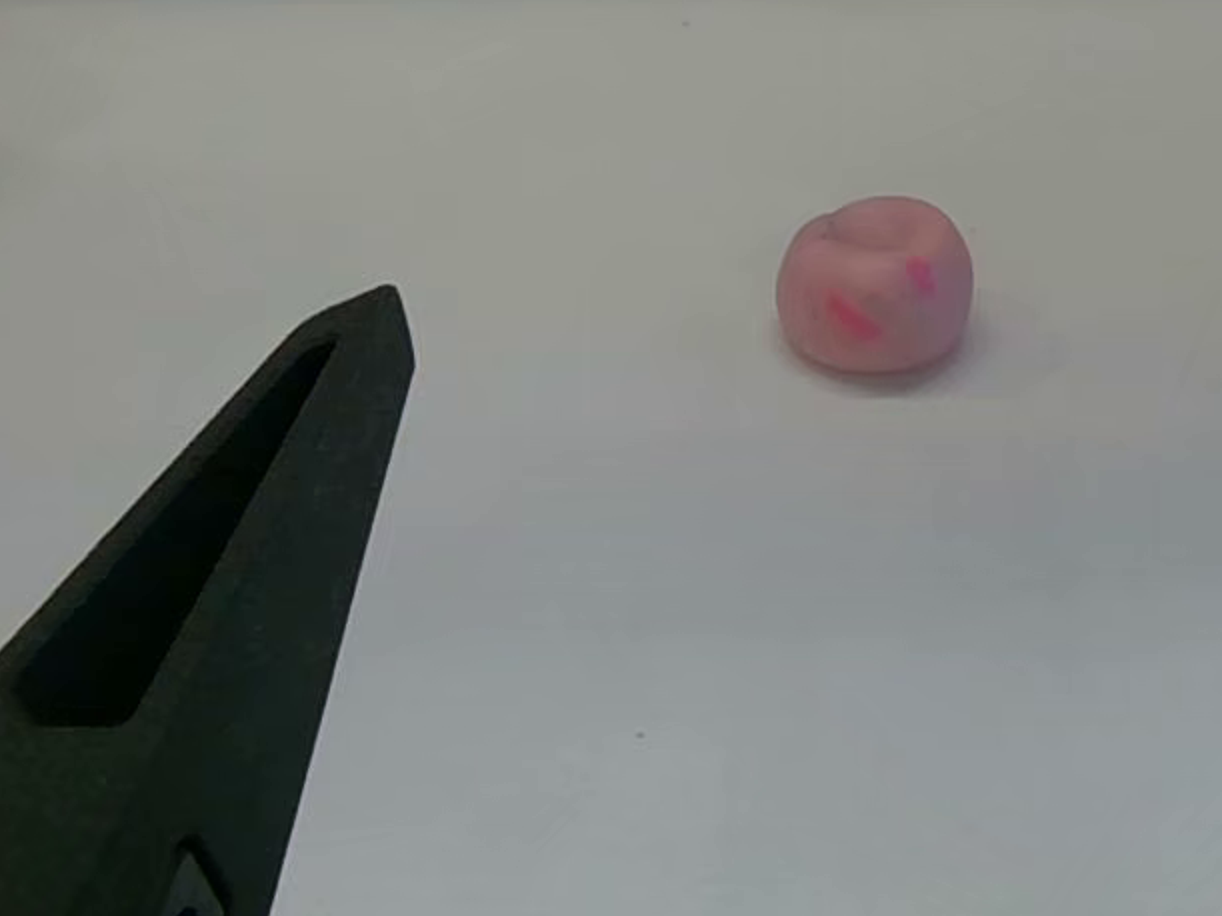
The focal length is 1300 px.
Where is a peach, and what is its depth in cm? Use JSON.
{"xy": [875, 285], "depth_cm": 39.1}
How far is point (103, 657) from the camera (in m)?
0.083
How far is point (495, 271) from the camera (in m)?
0.473
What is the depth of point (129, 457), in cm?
39.8
